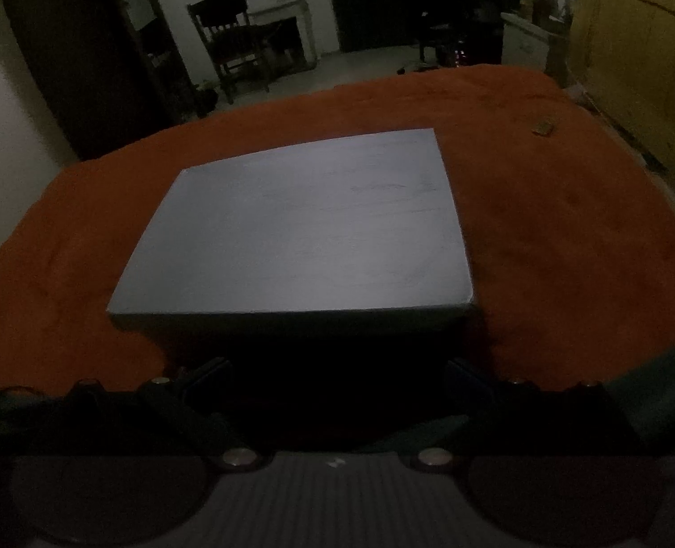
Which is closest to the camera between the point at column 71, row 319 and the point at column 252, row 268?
point at column 252, row 268
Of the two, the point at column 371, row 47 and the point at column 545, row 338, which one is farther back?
point at column 371, row 47
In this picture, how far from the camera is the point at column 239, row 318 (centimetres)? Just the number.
23.7
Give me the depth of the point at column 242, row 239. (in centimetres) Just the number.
27.9
